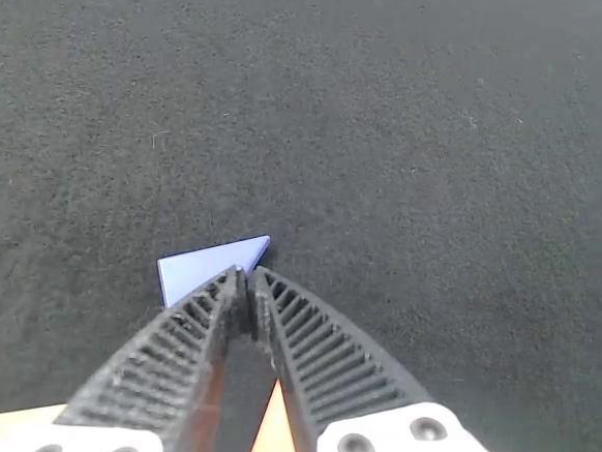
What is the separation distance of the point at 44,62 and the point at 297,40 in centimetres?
13.4

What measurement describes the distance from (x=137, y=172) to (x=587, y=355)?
209 mm

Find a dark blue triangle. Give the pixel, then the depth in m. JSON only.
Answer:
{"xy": [196, 271], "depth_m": 0.189}

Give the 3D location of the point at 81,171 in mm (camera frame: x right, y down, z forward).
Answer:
(-101, -25, 212)

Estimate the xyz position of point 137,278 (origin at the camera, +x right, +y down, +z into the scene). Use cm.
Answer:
(-6.8, 2.2, 19.3)

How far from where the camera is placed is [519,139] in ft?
0.808

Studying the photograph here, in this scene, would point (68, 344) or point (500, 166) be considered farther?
point (500, 166)

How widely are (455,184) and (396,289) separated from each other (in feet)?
0.209

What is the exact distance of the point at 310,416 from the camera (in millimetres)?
84

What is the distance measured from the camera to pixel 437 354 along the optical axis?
0.192 metres

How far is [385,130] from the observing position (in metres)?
0.240

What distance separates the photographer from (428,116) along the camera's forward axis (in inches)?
9.73

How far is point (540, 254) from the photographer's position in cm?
21.7

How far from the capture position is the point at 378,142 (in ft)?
0.777

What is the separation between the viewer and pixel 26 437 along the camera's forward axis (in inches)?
2.86

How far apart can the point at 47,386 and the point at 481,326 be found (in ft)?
0.564

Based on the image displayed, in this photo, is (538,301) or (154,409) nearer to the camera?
(154,409)

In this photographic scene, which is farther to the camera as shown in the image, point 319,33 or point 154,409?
point 319,33
